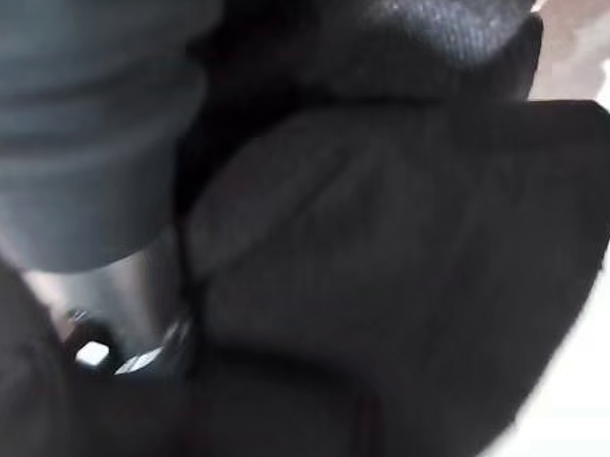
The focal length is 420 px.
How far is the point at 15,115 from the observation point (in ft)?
0.241

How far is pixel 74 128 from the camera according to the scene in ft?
0.262

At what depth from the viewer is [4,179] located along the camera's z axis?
8.0 cm

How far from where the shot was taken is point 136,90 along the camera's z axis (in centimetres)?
8.6

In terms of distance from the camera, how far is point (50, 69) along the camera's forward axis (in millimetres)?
73

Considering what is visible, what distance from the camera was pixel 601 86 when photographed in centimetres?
58.7

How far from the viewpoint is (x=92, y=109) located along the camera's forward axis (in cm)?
8.1

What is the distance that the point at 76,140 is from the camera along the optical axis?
82 mm
